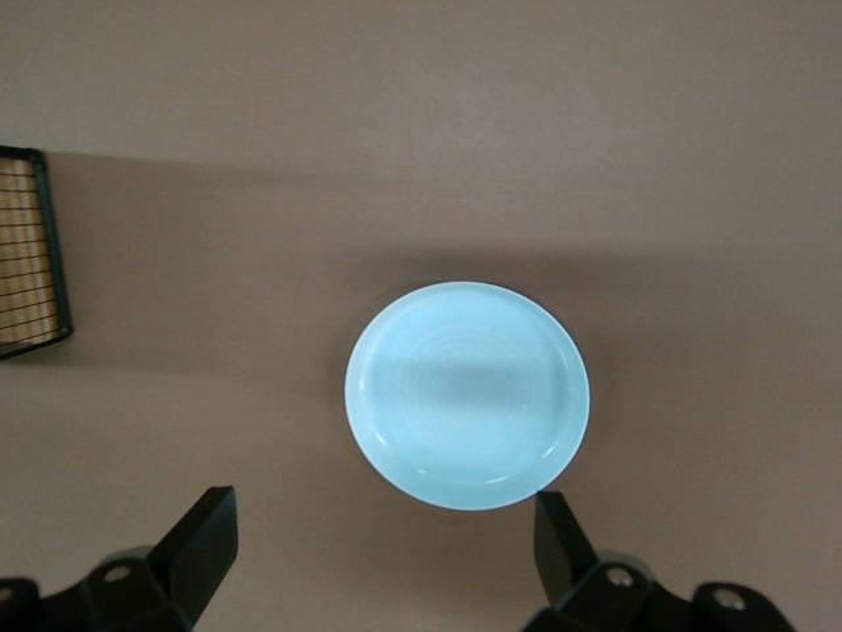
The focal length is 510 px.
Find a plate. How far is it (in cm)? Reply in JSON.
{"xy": [469, 395], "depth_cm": 40.2}
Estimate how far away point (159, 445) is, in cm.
46.0
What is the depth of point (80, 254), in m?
0.427
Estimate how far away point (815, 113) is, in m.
0.327
